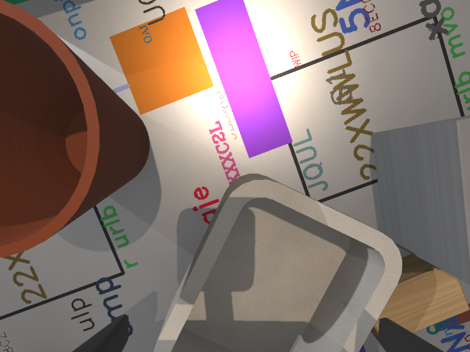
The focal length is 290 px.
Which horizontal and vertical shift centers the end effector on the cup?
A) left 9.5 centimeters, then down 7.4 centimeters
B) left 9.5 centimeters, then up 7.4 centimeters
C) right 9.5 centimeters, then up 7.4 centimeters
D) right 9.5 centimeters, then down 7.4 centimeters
B
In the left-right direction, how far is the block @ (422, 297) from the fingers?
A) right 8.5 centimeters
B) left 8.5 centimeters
A
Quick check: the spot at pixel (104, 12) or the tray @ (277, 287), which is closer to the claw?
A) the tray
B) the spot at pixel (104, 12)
A
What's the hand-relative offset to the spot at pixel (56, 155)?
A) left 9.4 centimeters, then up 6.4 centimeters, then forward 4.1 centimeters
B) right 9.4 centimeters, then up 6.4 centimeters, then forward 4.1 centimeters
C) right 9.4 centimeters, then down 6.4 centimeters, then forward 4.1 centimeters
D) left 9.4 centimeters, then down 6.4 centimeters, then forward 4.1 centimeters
A
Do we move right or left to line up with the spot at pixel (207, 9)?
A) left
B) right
A
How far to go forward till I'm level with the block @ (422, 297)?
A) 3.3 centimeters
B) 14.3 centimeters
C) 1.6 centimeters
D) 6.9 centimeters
A
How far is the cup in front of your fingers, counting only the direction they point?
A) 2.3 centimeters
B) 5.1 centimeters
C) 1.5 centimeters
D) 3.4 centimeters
D
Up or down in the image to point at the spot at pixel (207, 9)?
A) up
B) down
A
